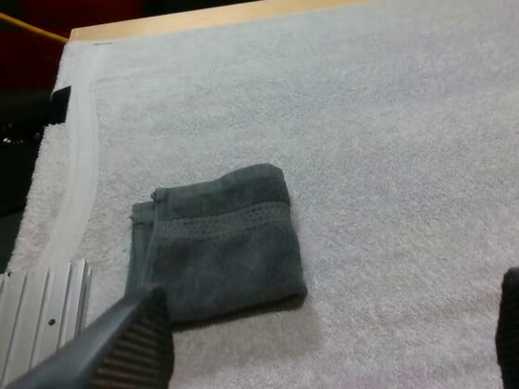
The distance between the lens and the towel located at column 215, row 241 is 19.3 inches.
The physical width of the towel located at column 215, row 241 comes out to 5.7 inches.
